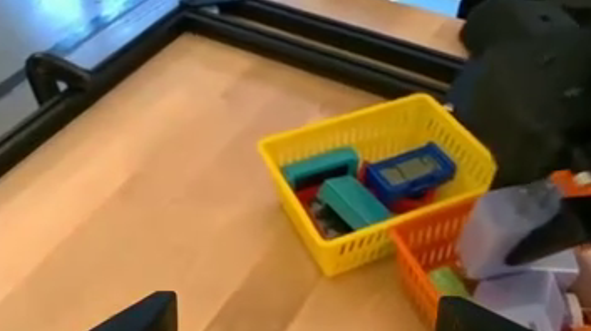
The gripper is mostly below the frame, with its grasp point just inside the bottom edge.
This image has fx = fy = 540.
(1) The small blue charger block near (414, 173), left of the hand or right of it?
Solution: The lateral correction needed for the small blue charger block near (414, 173) is to the right.
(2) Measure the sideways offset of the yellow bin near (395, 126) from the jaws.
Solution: Relative to the jaws, the side-to-side position of the yellow bin near (395, 126) is 10.5 cm right.
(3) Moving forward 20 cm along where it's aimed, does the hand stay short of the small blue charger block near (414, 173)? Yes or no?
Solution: yes
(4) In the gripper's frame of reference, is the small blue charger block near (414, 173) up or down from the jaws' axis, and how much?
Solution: For the arm to point straight at the small blue charger block near (414, 173), its up/down shift in gripper coordinates is 5.2 cm down.
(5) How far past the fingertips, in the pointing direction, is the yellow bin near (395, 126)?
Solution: In the gripper's forward direction, the gap from the tips to the yellow bin near (395, 126) measures 35.1 cm.
